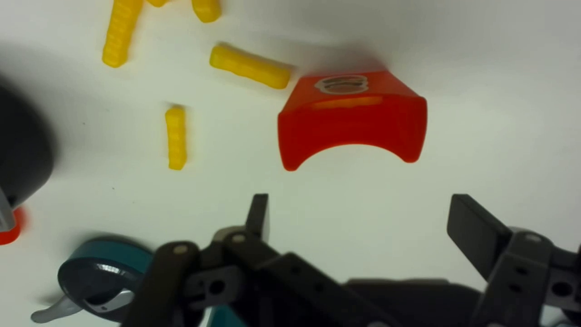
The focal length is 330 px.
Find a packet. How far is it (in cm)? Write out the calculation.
Position in the image: (354, 121)
Edge pixels: (278, 124), (427, 114)
Span in pixels = √((427 - 278)² + (124 - 114)²) = 149 px
True span ≈ 7.6 cm
Depth = focal length × true span / span in pixels = 330 × 7.6 / 149 = 16.8 cm
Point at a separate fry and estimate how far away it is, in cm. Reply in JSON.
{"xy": [176, 137], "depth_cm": 25.5}
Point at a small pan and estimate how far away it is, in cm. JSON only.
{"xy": [102, 277], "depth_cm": 32.9}
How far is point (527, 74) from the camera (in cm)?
21.7
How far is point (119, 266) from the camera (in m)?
0.323
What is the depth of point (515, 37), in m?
0.204
